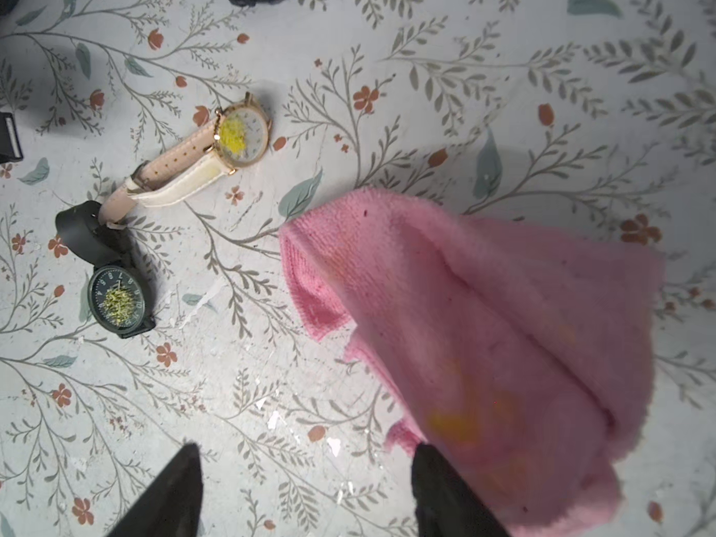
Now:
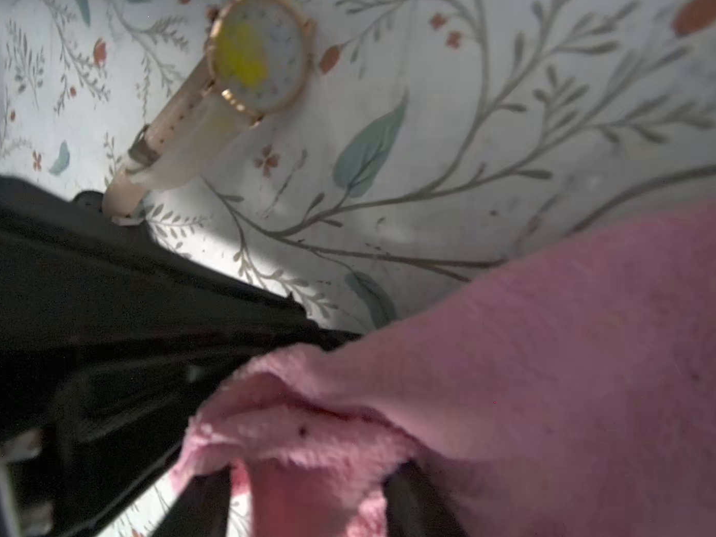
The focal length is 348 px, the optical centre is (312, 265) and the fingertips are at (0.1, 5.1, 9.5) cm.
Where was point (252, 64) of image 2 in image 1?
[237, 140]
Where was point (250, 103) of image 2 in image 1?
[232, 161]
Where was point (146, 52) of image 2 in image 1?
[143, 109]
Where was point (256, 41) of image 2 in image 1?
[241, 128]
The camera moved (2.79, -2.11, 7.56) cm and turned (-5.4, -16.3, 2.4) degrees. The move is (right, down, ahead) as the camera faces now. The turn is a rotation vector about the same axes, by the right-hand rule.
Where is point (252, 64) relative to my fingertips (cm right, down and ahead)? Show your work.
In image 1: (237, 140)
Lens distortion: small
Corrected for the turn = (237, 140) rotated by (5.4, 16.3, -2.4) degrees = (330, 106)
Shift in x = 330 - 252 = 78 px
Pixels from centre = 330 - 312 = 18 px
Depth = (focal length * move right - pixels from centre * move ahead) / shift = (348 * 2.79 - 18 * 7.56) / 78 = (970.92 - 136.08) / 78 = 834.84 / 78 = 10.7 cm
Right of the camera: about -1.8 cm
Down from the camera: about -5.8 cm
Offset = (right, down, depth) - fingertips = (-1.8, -5.8, 10.7) - (0.1, 5.1, 9.5) = (-1.9, -10.9, 1.2) cm
Would the fingertips close on that exact spot? no
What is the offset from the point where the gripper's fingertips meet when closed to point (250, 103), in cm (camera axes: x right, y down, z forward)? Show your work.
In image 1: (232, 161)
Lens distortion: small
Corrected for the turn = (232, 161) rotated by (5.4, 16.3, -2.4) degrees = (327, 129)
Shift in x = 327 - 250 = 77 px
Pixels from centre = 327 - 312 = 15 px
Depth = (focal length * move right - pixels from centre * move ahead) / shift = (348 * 2.79 - 15 * 7.56) / 77 = (970.92 - 113.4) / 77 = 857.52 / 77 = 11.1 cm
Right of the camera: about -2.0 cm
Down from the camera: about -4.8 cm
Offset = (right, down, depth) - fingertips = (-2.0, -4.8, 11.1) - (0.1, 5.1, 9.5) = (-2.1, -9.9, 1.6) cm
Would the fingertips close on that exact spot? no
